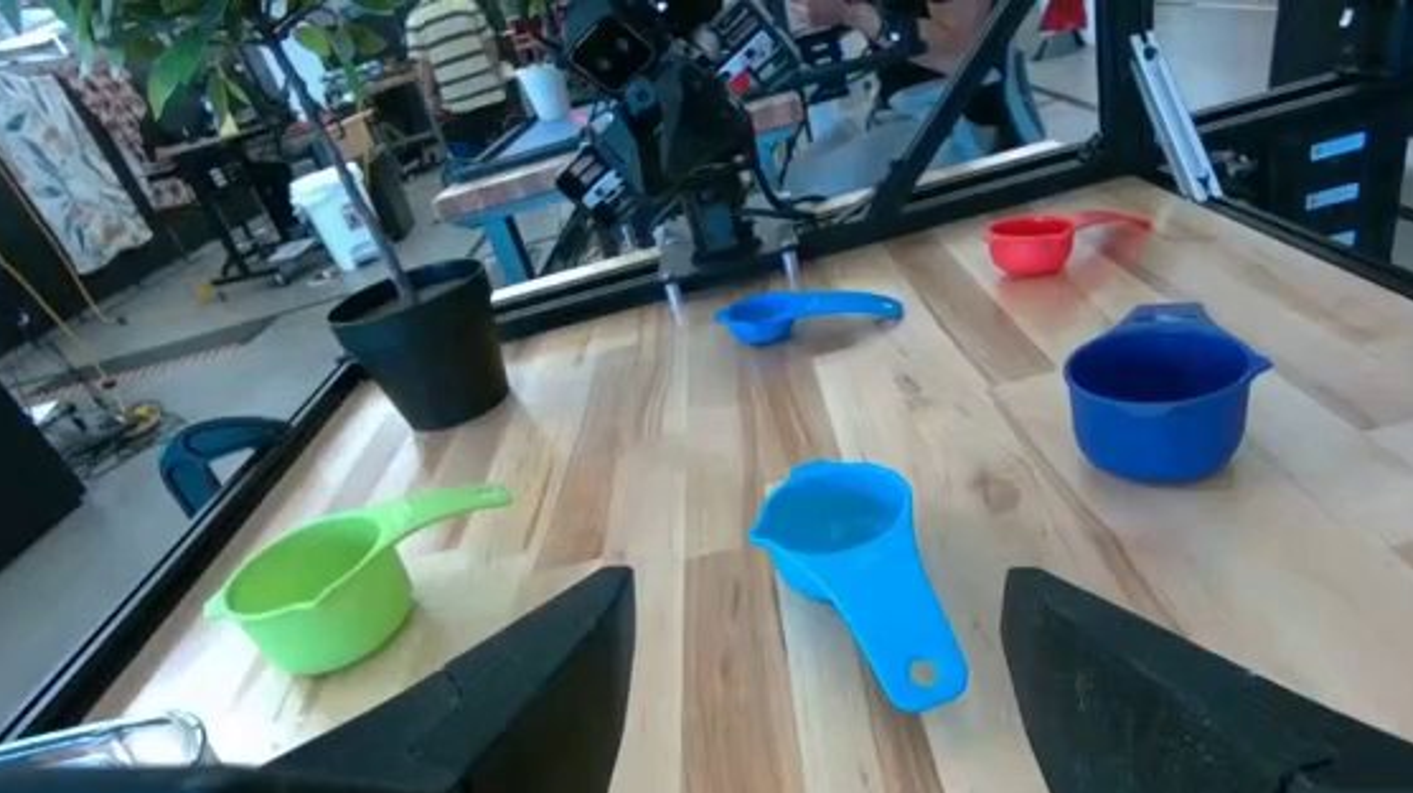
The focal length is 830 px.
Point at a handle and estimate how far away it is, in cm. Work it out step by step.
Pixel: (402, 517)
Endpoints: (380, 526), (500, 486)
Apparent size = sqrt((500 - 380)^2 + (526 - 486)^2) = 126 px
Real size: about 6.3 cm
Depth = focal length * real size / apparent size = 830 * 6.3 / 126 = 41.5 cm
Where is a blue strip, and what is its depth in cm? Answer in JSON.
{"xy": [1345, 143], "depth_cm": 70.4}
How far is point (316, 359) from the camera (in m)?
3.509
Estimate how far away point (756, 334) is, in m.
0.590
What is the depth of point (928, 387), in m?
0.487
